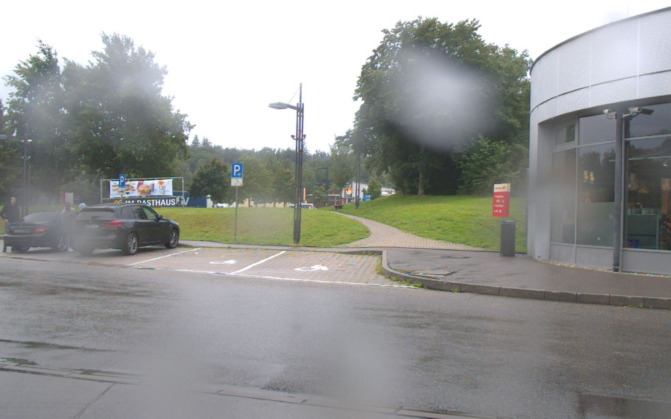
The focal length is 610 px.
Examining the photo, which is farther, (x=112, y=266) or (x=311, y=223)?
(x=311, y=223)

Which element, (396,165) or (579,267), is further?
(396,165)

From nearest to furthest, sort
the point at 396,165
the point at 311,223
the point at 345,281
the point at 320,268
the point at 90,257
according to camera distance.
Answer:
the point at 345,281, the point at 320,268, the point at 90,257, the point at 311,223, the point at 396,165

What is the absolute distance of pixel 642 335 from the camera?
7392 millimetres

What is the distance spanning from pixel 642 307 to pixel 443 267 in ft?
17.1

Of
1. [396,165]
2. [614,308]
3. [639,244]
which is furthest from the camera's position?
[396,165]

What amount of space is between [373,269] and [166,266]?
5805 millimetres

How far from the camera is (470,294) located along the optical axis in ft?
34.6

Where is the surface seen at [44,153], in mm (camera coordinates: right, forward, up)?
(-24852, 52415, 4538)

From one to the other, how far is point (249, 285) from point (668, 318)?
293 inches

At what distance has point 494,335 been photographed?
7.50m

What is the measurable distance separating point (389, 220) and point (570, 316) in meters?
25.2

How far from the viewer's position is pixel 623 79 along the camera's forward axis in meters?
13.5

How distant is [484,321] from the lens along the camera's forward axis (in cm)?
826

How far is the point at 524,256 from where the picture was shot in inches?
678

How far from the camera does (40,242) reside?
833 inches

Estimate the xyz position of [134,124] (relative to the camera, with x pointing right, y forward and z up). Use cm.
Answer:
(-1673, 5075, 676)

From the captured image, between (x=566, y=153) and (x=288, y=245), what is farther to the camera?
(x=288, y=245)

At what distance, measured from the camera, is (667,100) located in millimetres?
13083

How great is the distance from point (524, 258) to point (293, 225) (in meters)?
12.9

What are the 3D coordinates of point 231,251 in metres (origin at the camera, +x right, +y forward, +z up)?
(-3.63, 21.24, -1.38)

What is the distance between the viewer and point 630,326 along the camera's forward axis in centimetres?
801

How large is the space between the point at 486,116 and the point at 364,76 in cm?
1101
